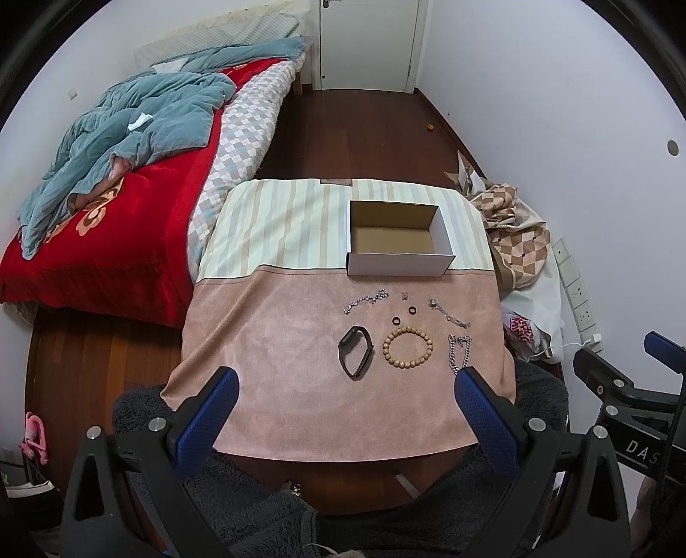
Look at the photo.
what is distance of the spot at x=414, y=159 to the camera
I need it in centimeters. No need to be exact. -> 136
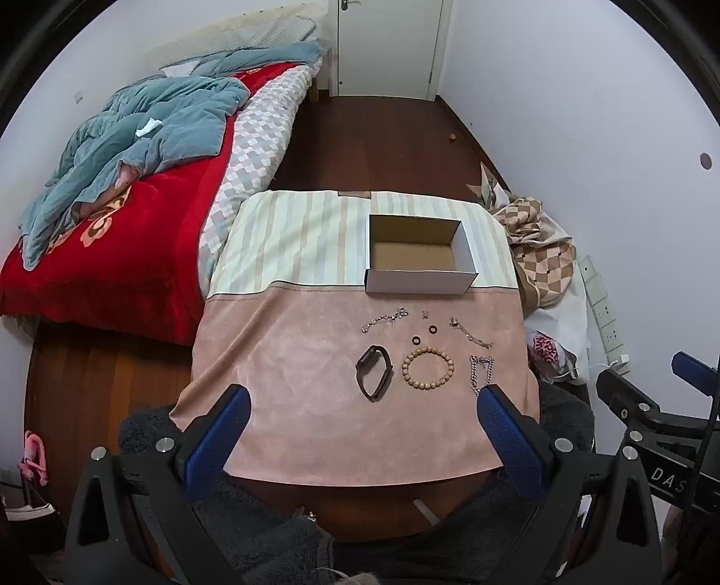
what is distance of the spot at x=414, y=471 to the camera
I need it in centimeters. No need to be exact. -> 33
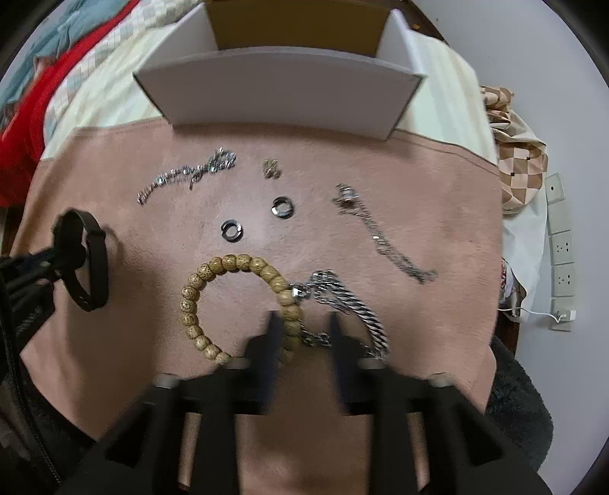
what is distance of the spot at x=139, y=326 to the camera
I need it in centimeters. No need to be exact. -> 14
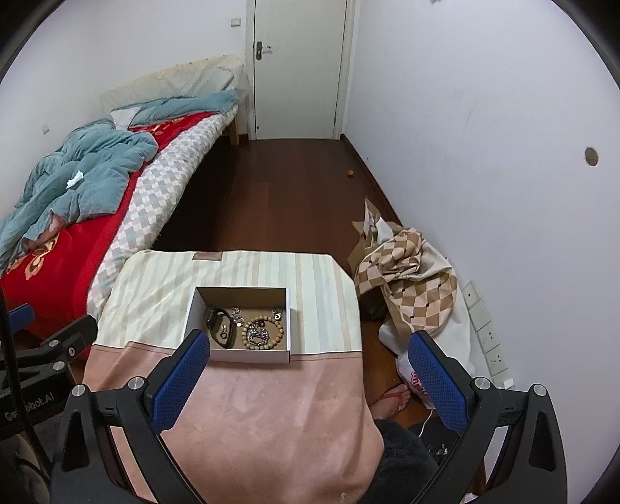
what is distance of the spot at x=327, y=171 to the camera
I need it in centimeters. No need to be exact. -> 174
